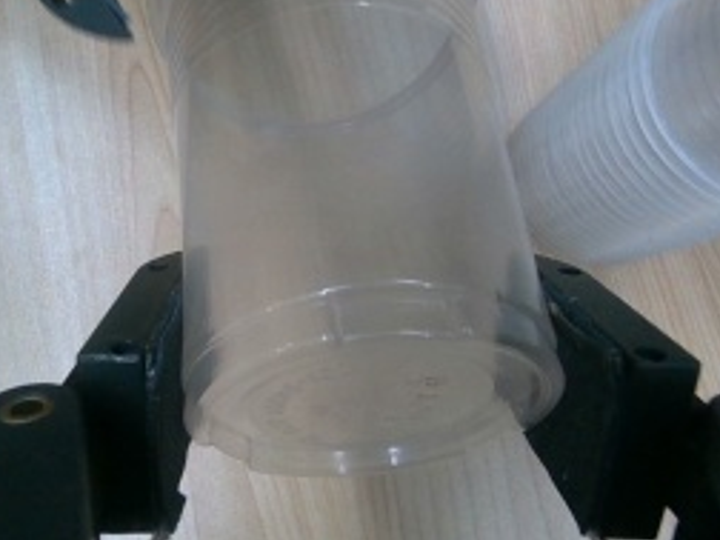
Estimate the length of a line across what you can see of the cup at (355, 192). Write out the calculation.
Real span ~ 4.5 cm
Opposite edges: (184, 208), (509, 178)
Apparent span = sqrt((509 - 184)**2 + (208 - 178)**2) = 326 px
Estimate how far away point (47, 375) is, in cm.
22.4
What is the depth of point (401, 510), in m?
0.224
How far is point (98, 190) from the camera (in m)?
0.235
